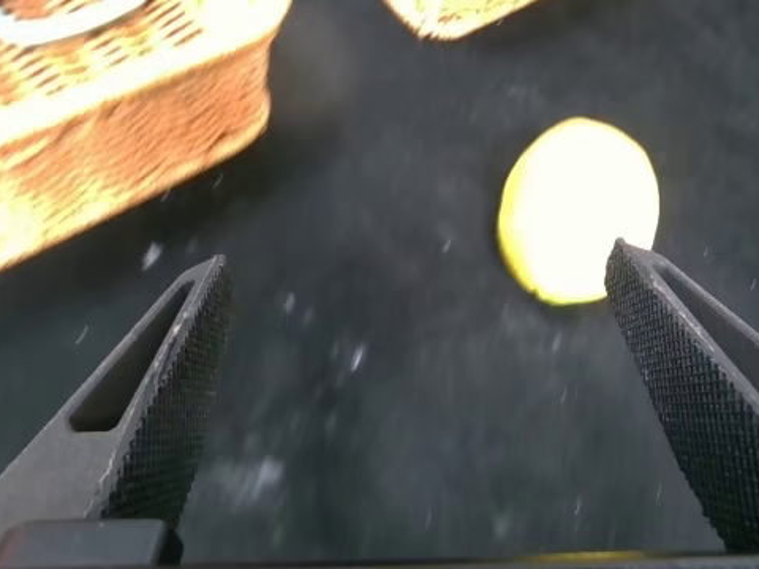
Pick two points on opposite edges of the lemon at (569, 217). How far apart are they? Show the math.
Actual span ≈ 7.8 cm
Edges: (514, 277), (638, 144)
Span in pixels = √((638 − 514)² + (277 − 144)²) = 182 px
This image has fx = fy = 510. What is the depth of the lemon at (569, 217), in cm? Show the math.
Distance = focal length × actual span / span in pixels = 510 × 7.8 / 182 = 21.9 cm
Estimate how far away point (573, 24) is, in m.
0.32
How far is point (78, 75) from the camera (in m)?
0.21
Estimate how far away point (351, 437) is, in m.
0.19
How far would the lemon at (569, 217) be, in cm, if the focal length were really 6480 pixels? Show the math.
Distance = focal length × actual span / span in pixels = 6480 × 7.8 / 182 = 277.7 cm
